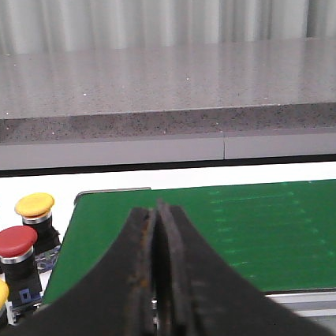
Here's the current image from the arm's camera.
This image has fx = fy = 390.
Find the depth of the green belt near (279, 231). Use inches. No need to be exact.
13 in
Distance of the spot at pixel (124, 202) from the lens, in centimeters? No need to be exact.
39 cm
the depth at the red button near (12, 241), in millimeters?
327 mm
